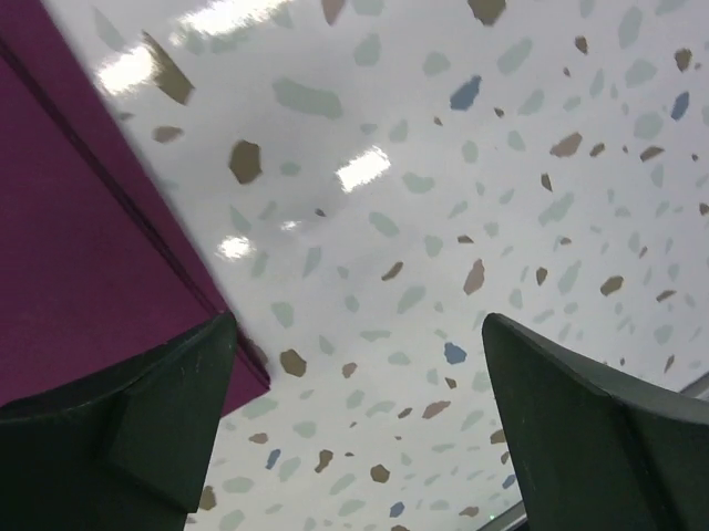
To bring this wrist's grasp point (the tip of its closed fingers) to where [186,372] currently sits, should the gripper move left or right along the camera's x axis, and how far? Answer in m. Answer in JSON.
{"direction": "left", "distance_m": 0.043}

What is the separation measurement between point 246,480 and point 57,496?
223 mm

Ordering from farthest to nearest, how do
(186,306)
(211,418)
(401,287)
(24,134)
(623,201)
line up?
(623,201) > (401,287) > (186,306) > (24,134) > (211,418)

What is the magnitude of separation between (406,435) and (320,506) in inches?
2.99

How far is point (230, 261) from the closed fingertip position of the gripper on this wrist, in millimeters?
87

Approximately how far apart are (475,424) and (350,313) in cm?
14.3

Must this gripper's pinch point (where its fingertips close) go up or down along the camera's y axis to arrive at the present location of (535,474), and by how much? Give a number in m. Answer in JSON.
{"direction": "down", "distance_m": 0.032}

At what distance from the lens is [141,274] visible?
0.20 meters

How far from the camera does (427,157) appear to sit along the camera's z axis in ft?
0.71

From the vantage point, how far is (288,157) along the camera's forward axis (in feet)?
0.64

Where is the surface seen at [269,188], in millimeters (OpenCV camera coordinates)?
(-43, -38, 199)

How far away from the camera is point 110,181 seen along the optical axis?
6.92 inches

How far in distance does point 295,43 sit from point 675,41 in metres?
0.21

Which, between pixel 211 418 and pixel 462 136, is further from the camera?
pixel 462 136

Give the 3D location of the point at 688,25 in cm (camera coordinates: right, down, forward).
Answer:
(17.7, -13.5, 23.5)

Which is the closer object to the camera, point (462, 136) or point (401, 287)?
point (462, 136)

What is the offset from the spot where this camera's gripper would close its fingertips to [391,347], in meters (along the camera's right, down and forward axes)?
(0.018, 0.027, 0.109)

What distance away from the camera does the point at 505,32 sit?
0.671 feet

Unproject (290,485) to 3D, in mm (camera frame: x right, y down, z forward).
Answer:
(-47, 137, 278)

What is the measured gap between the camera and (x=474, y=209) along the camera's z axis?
0.24m

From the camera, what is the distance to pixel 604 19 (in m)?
0.22

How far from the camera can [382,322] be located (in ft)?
0.82

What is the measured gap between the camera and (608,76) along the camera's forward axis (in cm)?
23.2

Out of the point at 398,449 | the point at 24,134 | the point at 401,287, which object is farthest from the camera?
the point at 398,449

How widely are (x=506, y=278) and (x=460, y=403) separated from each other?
9.4 centimetres

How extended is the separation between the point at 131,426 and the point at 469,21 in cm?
20.6

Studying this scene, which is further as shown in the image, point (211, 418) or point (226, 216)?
point (226, 216)
